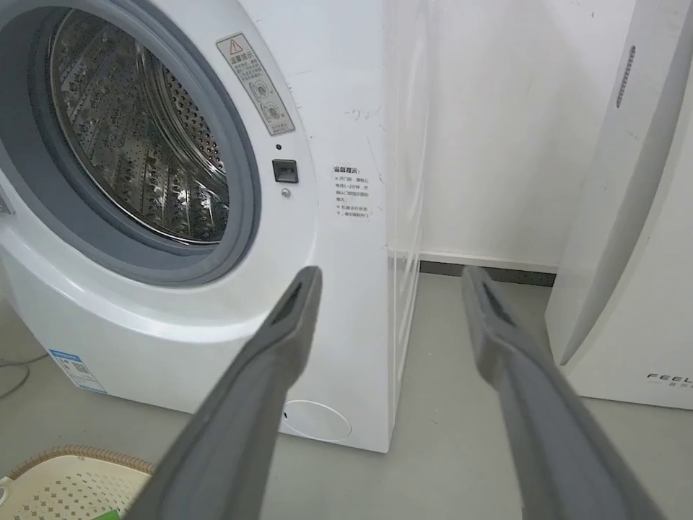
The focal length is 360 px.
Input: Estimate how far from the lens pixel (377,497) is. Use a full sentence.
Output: From the look of it, pixel (377,497) is 53 cm from the camera.
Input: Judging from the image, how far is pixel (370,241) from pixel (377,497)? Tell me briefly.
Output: Straight-line distance, pixel (370,241) to pixel (377,497): 43 cm.
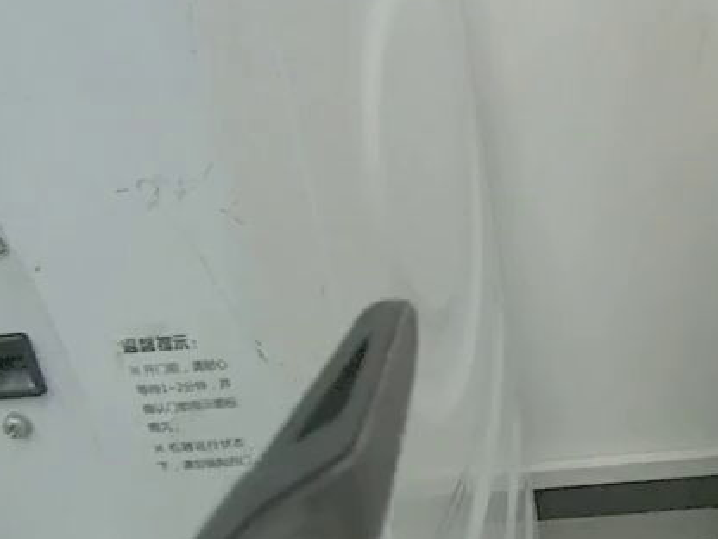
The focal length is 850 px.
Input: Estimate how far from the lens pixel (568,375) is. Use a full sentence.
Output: From the look of it, pixel (568,375) is 81 cm from the camera.
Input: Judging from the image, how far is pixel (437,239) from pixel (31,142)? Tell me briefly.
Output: Straight-line distance, pixel (437,239) to pixel (31,142): 28 cm.
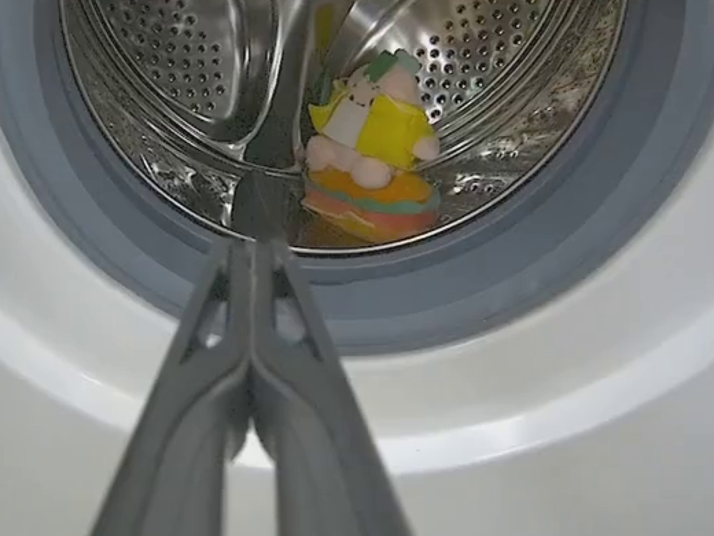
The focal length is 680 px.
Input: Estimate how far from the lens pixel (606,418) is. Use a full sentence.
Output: From the look of it, pixel (606,418) is 41 cm from the camera.
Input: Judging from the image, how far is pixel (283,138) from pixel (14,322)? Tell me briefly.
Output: Straight-line distance, pixel (283,138) to pixel (14,322): 41 cm.
